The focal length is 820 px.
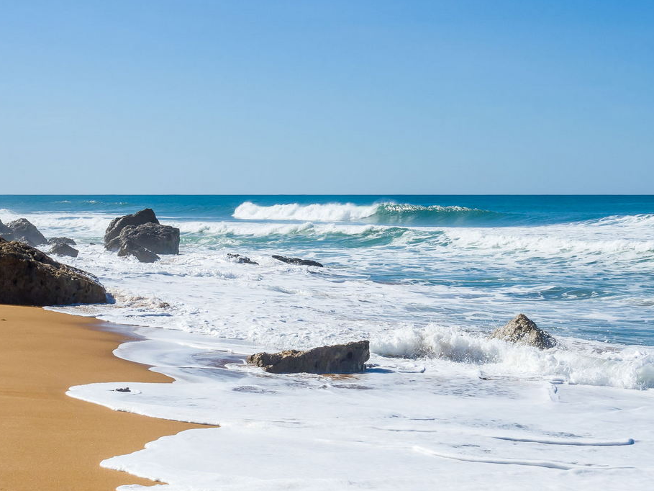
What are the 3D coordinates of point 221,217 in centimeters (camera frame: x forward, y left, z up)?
(7000, 911, 237)

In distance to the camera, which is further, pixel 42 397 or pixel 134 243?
pixel 134 243

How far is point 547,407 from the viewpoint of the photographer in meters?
6.97

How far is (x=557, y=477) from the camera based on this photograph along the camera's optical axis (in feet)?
15.0

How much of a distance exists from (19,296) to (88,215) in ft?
204

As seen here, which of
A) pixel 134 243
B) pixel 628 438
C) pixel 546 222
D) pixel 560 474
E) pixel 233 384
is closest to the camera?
pixel 560 474

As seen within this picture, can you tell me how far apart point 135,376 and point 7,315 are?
4235 millimetres

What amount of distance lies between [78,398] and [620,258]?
79.4ft

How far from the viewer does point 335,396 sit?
6.99 meters

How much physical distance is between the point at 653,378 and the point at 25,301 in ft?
29.3

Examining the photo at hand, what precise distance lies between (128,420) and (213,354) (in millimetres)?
3360

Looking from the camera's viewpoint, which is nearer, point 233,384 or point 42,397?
point 42,397

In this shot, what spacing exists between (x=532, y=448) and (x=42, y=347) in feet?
17.7

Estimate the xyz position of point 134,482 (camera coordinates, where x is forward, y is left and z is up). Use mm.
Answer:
(3987, 949, -1167)

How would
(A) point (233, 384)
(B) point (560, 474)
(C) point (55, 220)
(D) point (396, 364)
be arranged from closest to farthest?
1. (B) point (560, 474)
2. (A) point (233, 384)
3. (D) point (396, 364)
4. (C) point (55, 220)

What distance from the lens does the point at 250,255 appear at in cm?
2640

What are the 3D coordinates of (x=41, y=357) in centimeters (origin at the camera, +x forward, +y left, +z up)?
(796, 281, -110)

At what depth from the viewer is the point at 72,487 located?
3811mm

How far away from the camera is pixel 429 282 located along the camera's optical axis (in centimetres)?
1974

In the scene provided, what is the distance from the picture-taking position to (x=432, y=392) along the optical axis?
7.43 metres

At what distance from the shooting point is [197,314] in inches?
478

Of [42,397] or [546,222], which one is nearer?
[42,397]

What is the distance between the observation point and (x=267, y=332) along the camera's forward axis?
418 inches
